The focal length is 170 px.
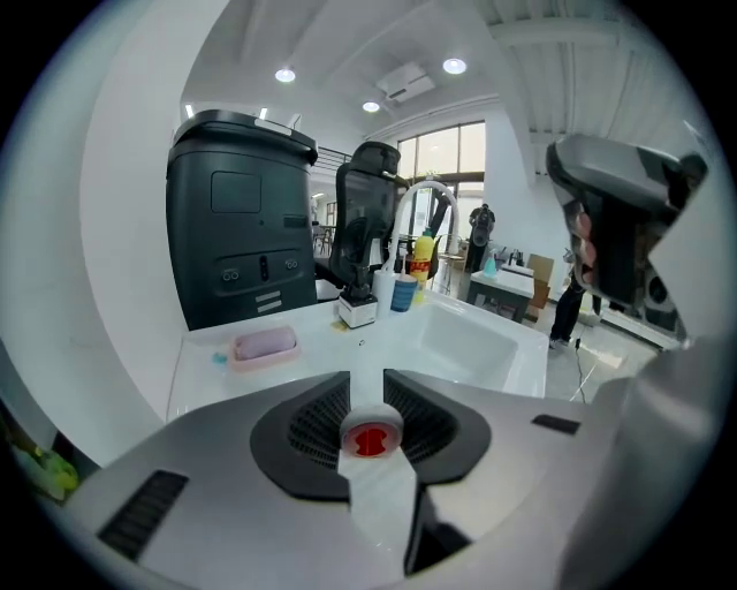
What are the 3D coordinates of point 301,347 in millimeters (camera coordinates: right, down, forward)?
(-120, 100, 293)

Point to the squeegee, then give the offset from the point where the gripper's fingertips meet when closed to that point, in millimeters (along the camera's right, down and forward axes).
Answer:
[372,438], offset (-5, 29, -29)

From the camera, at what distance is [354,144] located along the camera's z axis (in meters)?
5.029

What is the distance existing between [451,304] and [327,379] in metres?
0.514

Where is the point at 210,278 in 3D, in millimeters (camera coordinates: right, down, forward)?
(-452, -39, 396)

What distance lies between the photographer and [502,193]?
3376mm

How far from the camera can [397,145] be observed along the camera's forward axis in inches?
203.08

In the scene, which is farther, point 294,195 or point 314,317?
point 294,195

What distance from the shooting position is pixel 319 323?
1.221 feet

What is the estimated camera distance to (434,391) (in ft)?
0.255

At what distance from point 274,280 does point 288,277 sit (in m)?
0.059

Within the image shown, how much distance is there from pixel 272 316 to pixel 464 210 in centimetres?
567.1

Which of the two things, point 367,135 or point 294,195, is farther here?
point 367,135

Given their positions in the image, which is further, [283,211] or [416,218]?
[416,218]

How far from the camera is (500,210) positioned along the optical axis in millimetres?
3557

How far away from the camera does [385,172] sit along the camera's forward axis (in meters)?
0.780

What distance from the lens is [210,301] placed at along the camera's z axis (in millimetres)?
406

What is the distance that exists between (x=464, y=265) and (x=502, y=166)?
331.8cm
